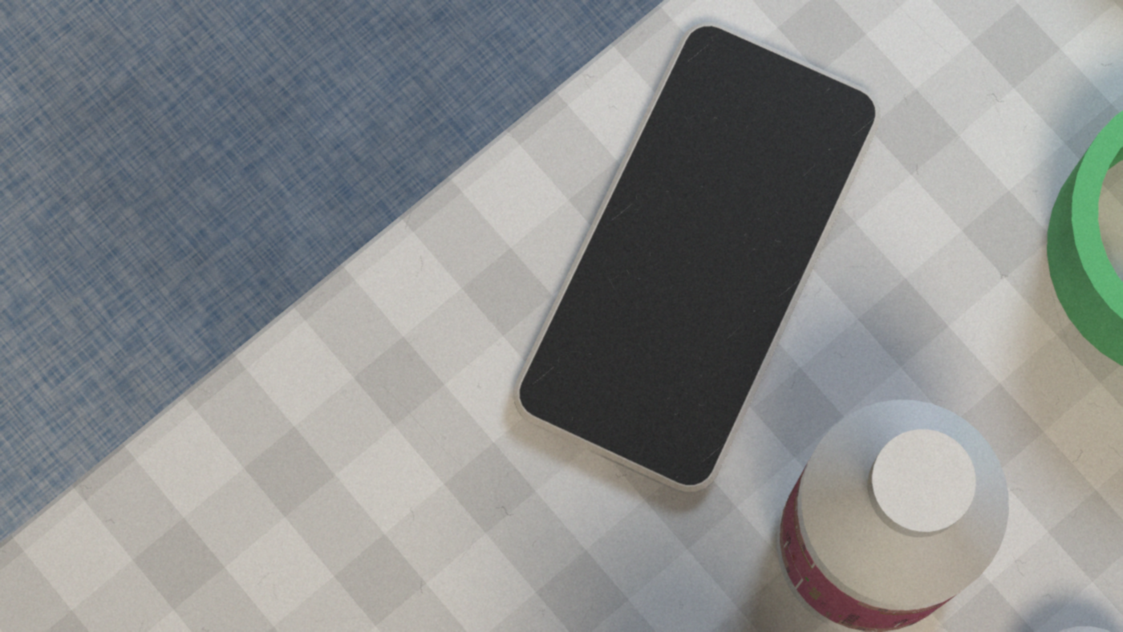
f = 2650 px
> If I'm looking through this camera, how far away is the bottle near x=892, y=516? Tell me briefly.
Roughly 766 mm from the viewpoint.
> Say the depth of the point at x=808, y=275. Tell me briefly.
Roughly 925 mm.
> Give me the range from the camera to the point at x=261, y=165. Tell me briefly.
1796 mm from the camera.
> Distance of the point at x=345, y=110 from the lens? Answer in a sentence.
The depth is 1804 mm.
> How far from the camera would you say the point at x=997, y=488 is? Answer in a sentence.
That's 806 mm.
